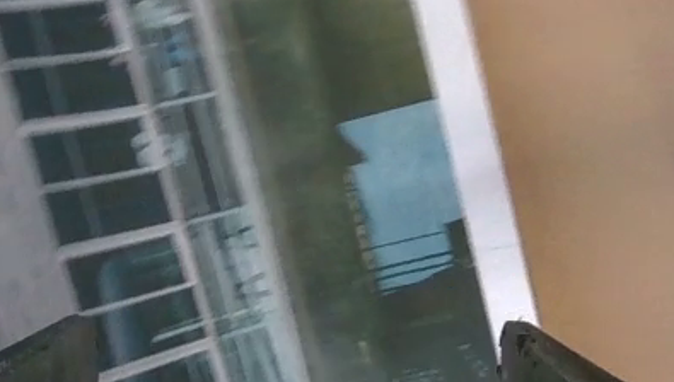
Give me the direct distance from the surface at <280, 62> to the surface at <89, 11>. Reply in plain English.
Measured point to point, the surface at <280, 62> and the surface at <89, 11> are 6.2 cm apart.
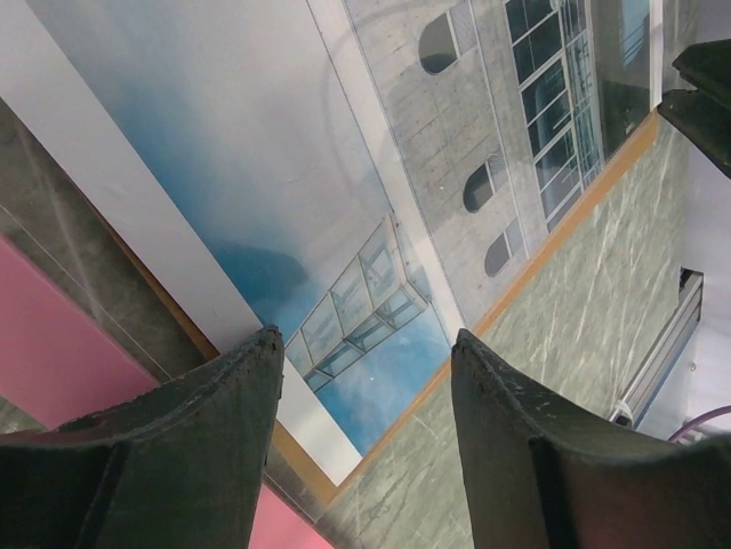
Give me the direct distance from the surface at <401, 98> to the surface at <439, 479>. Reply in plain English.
Measured point to point, the surface at <401, 98> and the surface at <439, 479> are 19.3 cm apart.
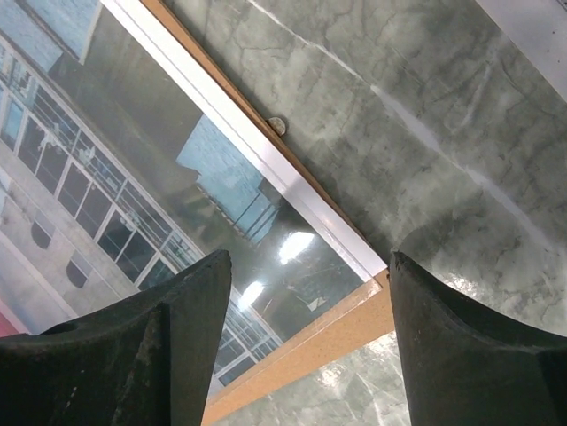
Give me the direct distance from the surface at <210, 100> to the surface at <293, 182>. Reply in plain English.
Measured point to point, the surface at <210, 100> and the surface at <293, 182> are 4.9 cm apart.
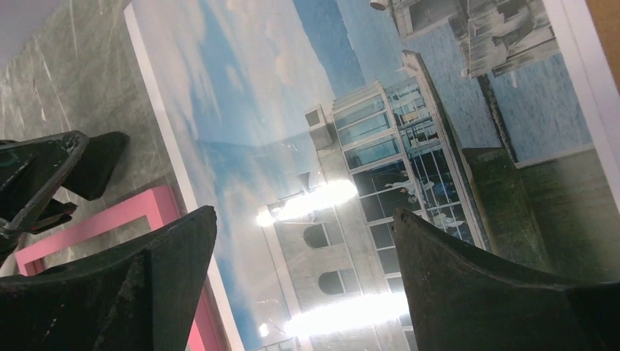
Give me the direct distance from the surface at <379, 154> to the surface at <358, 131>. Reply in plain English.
Measured point to point, the surface at <379, 154> and the surface at <358, 131> are 2.0 cm apart.
